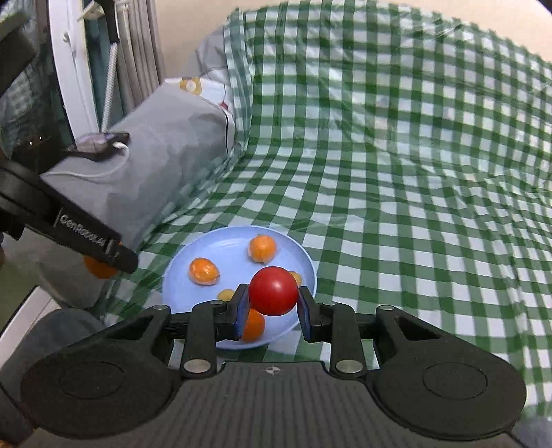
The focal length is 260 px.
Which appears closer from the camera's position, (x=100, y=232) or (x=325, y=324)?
(x=325, y=324)

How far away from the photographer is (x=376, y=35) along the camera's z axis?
1.493ft

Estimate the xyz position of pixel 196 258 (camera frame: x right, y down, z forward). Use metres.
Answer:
(-0.104, 0.036, 0.333)

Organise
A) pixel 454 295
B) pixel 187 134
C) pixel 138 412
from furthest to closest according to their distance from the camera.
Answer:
pixel 187 134
pixel 454 295
pixel 138 412

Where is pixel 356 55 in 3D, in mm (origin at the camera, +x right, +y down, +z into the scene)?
(199, -430, 501)

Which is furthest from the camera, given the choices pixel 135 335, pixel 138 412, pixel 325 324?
pixel 325 324

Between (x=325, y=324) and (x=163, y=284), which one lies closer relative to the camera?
(x=325, y=324)

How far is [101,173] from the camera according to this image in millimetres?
308

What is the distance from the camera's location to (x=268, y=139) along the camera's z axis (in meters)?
0.63

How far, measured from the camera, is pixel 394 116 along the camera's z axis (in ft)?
1.77

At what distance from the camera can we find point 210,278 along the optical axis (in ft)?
1.05

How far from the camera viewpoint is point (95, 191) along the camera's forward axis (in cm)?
29.7

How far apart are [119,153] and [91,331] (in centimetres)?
26.6

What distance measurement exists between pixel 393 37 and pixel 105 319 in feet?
2.63

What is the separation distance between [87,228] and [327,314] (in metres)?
0.13

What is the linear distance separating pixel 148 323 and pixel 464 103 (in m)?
0.73

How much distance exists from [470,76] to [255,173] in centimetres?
60.6

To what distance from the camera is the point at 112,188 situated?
320 millimetres

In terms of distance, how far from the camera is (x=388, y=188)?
19.35 inches

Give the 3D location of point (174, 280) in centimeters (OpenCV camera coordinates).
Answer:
(-13.3, 6.5, 32.3)

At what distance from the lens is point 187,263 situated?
13.66 inches

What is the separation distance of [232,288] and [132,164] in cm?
24.6

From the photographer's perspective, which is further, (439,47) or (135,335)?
(439,47)
